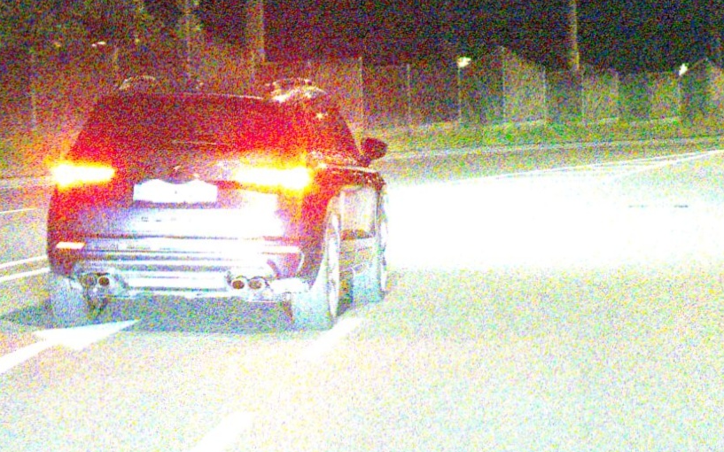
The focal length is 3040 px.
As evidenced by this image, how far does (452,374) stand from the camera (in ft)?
54.8

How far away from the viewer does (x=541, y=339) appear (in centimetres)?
1915

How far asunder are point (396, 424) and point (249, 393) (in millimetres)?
1432

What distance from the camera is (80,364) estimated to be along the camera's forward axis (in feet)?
55.3

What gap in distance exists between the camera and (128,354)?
57.5ft

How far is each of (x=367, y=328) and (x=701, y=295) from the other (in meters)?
4.78

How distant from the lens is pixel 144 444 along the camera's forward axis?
13.1 metres

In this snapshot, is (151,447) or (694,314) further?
(694,314)

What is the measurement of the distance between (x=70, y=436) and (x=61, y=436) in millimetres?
56

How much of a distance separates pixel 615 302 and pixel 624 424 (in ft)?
27.2

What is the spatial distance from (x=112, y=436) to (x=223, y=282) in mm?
4537

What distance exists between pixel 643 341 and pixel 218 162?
2.99m

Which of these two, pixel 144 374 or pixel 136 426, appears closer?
pixel 136 426

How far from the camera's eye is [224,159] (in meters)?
18.0

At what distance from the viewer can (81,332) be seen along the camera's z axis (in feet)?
61.3

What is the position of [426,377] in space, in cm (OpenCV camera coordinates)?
(35, 82, 1645)

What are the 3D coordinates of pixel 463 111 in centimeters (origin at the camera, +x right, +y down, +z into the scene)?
(257, -289, 7713)

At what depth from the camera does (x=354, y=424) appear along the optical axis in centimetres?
1411

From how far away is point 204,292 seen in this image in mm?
18188

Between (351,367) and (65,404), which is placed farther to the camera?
(351,367)

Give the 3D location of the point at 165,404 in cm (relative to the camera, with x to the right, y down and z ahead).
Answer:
(-96, 86, 1484)

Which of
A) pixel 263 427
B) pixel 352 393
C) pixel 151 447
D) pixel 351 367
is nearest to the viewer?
pixel 151 447

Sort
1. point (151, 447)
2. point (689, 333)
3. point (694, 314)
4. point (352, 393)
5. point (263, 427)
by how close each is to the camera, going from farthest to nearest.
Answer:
point (694, 314), point (689, 333), point (352, 393), point (263, 427), point (151, 447)
